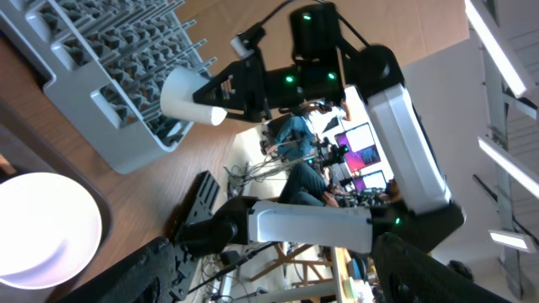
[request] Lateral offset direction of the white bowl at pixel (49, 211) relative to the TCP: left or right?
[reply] Left!
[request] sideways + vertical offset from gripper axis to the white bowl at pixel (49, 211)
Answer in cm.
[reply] Go 26.7 cm left and 13.5 cm down.
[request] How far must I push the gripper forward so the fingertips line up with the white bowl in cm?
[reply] 18.8 cm in the pointing direction.
